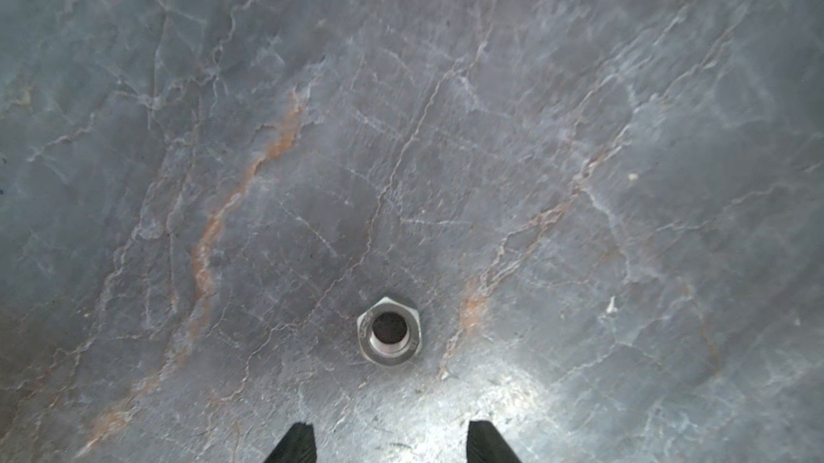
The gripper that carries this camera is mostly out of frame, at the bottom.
From the lens, the domed silver nut near (388, 324) is about 12.9 cm away.
In the end effector's frame, the domed silver nut near (388, 324)'s up/down displacement from the approach line is 1.0 cm up.
